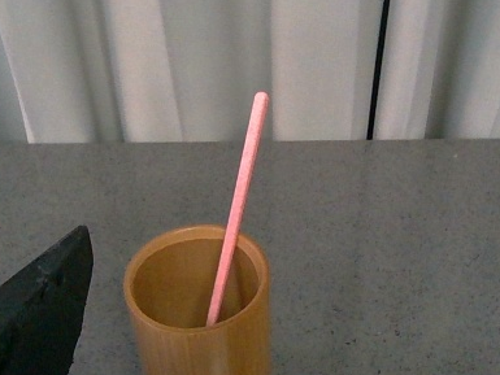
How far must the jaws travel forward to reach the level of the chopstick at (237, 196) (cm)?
The chopstick at (237, 196) is 17.1 cm ahead.

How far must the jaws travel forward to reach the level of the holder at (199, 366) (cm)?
The holder at (199, 366) is 9.7 cm ahead.

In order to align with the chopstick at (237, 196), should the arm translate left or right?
Left, judging by the image.

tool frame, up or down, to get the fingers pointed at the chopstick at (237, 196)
Move down.

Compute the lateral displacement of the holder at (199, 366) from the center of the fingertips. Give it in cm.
Close to 3.6 cm left.

